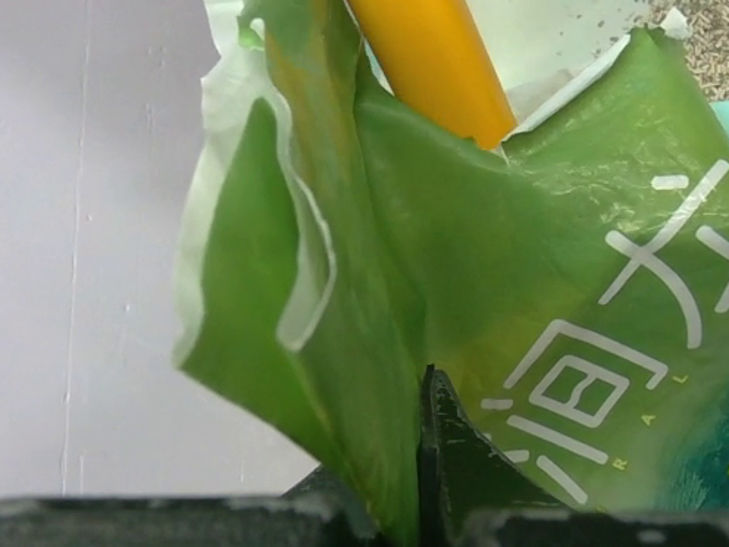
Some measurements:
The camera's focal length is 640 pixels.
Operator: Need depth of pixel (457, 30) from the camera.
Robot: Roughly 0.142 m from the viewpoint.
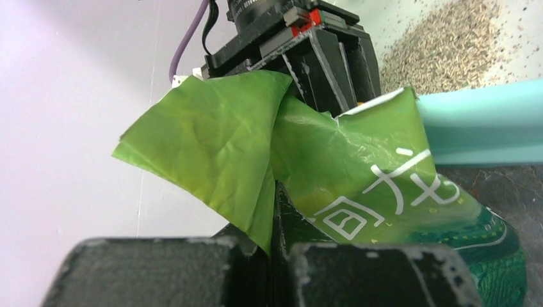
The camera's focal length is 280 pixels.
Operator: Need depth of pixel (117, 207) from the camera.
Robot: Roughly 0.463 m from the viewpoint.
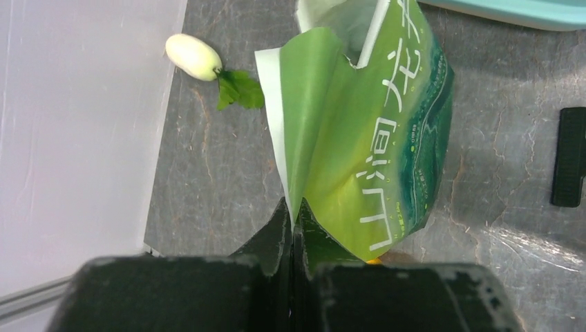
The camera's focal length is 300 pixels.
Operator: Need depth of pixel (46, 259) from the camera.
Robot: Roughly 0.502 m from the viewpoint.
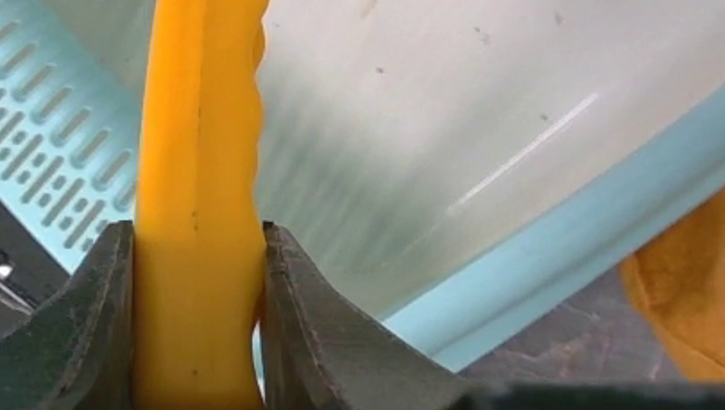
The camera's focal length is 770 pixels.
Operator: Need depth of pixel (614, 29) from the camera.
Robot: Roughly 0.353 m from the viewpoint.
